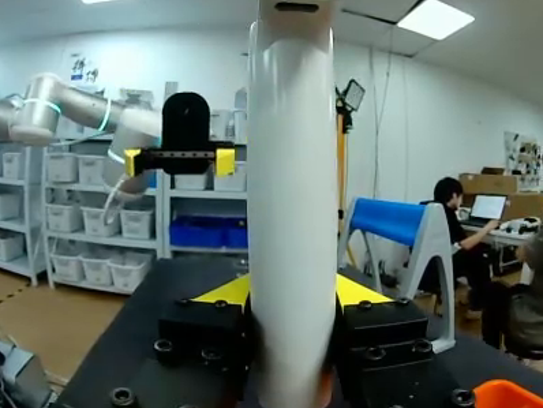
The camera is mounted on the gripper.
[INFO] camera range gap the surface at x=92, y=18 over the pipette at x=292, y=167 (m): 2.0
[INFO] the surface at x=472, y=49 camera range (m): 2.4
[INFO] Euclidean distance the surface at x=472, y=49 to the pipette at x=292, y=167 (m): 3.7
